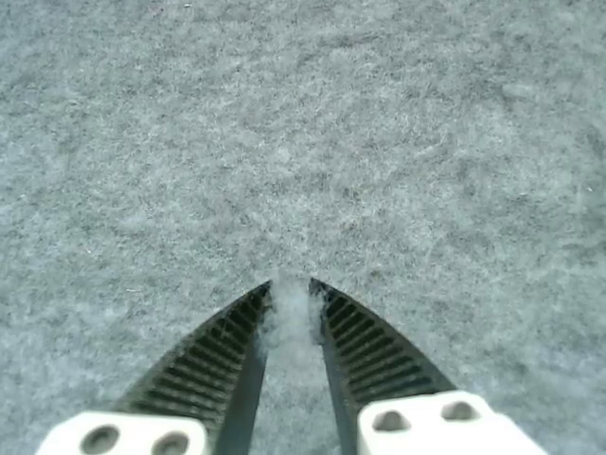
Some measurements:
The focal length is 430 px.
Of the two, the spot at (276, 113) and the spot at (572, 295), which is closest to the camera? spot at (572, 295)
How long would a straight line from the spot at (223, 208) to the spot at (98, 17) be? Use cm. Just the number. 11.5
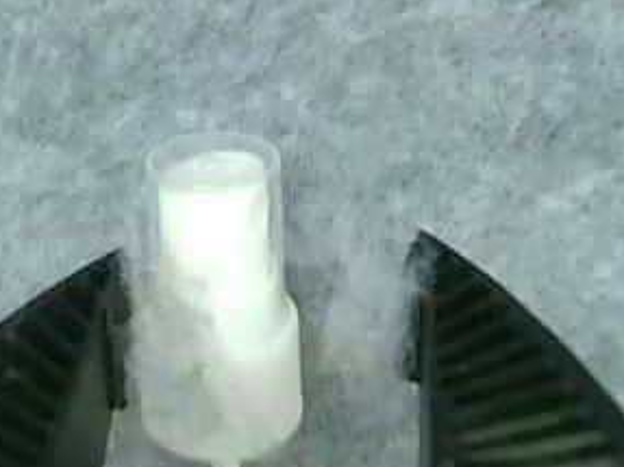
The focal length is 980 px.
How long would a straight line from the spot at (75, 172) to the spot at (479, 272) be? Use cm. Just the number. 5.5
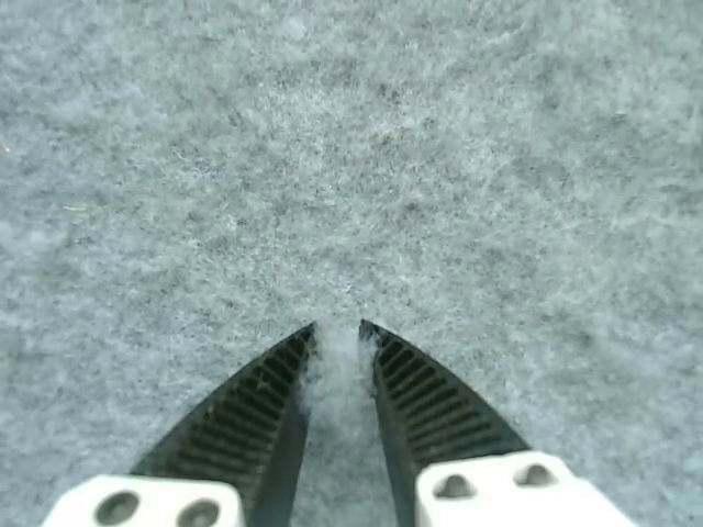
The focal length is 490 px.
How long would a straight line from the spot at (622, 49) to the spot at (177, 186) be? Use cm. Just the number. 13.0
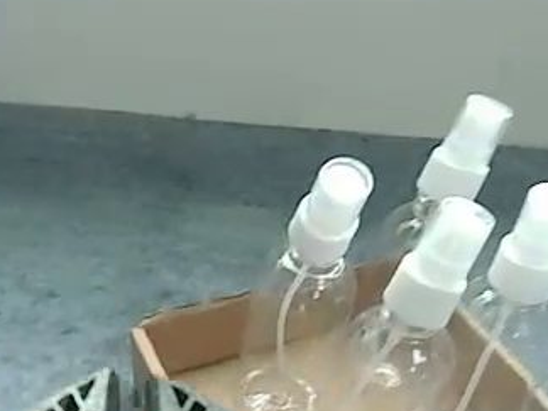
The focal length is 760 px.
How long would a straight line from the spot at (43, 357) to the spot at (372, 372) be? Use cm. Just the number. 16.2
